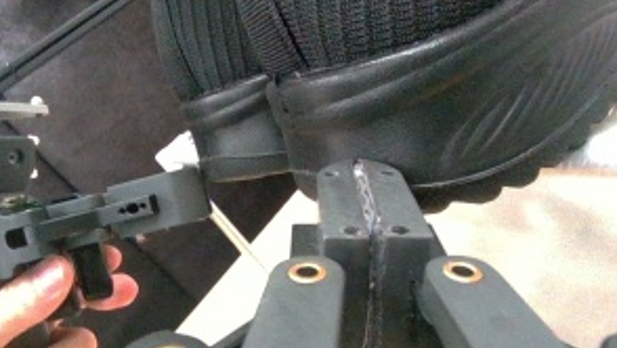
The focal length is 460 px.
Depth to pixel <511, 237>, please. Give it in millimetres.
Maybe 358 mm.
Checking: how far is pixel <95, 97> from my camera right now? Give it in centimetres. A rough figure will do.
Its depth is about 117 cm.
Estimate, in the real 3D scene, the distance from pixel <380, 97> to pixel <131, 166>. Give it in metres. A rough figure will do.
roughly 1.25 m
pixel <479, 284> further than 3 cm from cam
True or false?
true
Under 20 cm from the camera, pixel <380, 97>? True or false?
true
